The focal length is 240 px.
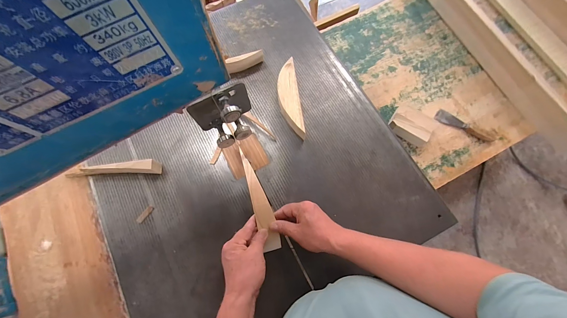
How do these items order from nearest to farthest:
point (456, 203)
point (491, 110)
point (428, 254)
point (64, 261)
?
1. point (428, 254)
2. point (64, 261)
3. point (491, 110)
4. point (456, 203)

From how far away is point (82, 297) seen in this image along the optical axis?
45.9 centimetres

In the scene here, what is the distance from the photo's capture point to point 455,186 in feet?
4.940

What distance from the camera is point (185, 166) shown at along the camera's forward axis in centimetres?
54.3

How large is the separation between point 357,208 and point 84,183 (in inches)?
23.81

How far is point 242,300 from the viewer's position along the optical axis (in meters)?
0.355

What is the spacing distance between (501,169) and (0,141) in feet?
6.934

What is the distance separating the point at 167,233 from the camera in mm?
497

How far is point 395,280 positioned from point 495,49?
2.612ft

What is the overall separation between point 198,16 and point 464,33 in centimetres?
97.3

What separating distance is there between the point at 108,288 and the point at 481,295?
0.610 m

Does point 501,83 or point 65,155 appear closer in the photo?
point 65,155

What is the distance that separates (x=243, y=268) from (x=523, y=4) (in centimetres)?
124.4

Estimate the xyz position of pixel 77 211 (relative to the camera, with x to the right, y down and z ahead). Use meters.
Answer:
(-0.439, 0.113, 0.510)

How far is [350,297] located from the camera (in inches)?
12.36

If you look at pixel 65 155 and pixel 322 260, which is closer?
pixel 65 155

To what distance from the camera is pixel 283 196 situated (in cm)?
52.1

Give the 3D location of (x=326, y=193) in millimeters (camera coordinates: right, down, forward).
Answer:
(92, 76, 519)

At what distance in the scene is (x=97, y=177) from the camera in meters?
0.534

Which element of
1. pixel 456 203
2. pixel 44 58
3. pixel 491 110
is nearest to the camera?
pixel 44 58

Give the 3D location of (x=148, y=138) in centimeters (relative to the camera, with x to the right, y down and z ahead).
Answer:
(-31.8, -4.9, 56.5)

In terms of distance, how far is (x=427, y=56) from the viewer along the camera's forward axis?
78.0cm
